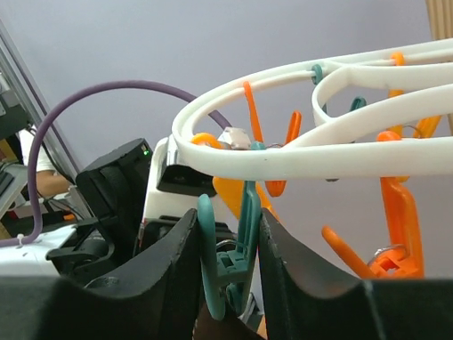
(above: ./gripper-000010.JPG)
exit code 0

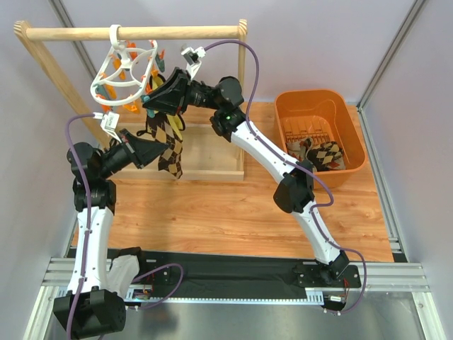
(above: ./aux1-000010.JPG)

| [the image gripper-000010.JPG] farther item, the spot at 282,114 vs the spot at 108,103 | The spot at 108,103. |
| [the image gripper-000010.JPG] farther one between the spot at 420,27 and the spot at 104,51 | The spot at 104,51. |
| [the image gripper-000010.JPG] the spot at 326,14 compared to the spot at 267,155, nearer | The spot at 267,155. |
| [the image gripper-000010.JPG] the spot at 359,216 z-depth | 563 millimetres. |
